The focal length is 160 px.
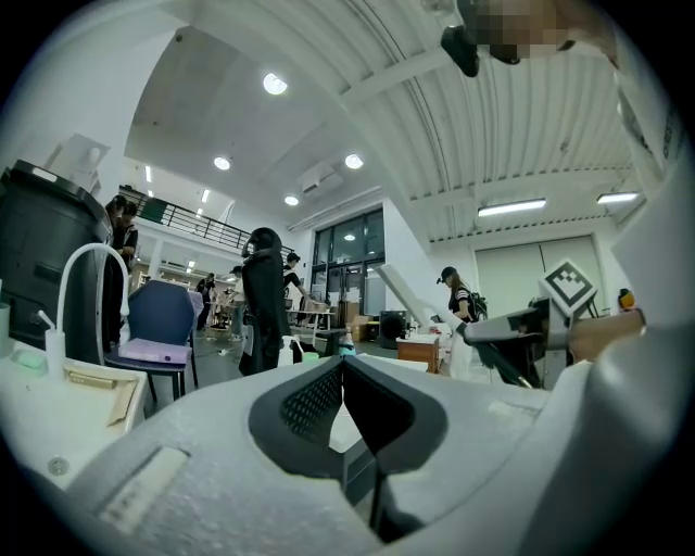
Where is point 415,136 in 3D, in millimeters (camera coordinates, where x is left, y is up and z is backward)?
(-784, 1540, -1396)

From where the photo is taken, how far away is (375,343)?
3.731 metres

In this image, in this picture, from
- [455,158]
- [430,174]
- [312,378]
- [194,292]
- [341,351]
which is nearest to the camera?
[312,378]

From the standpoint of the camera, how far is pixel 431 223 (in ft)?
10.272

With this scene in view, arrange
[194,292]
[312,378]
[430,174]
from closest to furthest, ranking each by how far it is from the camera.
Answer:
[312,378] → [194,292] → [430,174]

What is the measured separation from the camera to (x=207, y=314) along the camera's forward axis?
3.123 metres

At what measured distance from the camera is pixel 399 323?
128.78 inches

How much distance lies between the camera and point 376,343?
3.733 meters

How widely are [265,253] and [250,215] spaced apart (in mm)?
6218

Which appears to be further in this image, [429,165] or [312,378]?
[429,165]

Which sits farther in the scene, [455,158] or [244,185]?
[244,185]

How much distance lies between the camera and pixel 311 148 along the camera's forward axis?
372.7cm

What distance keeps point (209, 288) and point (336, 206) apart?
4.697m

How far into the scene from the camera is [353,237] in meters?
5.852

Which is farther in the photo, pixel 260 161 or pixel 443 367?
pixel 260 161

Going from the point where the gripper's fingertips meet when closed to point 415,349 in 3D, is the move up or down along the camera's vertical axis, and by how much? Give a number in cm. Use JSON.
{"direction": "down", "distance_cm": 72.6}

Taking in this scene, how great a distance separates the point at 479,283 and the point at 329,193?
5374 millimetres

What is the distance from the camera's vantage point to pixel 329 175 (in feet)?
15.240

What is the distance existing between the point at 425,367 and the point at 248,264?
42.17 inches

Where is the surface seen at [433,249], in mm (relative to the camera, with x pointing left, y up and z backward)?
(-2315, 691, -3895)

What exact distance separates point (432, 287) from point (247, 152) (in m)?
6.197

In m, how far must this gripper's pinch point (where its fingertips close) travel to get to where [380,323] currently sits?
3.607

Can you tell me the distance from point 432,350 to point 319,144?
16.367 ft

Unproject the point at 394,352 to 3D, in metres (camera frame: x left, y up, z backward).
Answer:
(-0.991, -1.501, -2.964)

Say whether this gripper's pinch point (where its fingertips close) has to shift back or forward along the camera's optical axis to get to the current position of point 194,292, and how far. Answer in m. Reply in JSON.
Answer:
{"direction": "forward", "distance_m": 0.788}

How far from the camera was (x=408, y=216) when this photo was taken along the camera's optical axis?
102.26 inches

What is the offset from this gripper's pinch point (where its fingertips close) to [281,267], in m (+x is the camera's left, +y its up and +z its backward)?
(0.276, 0.089, -0.570)
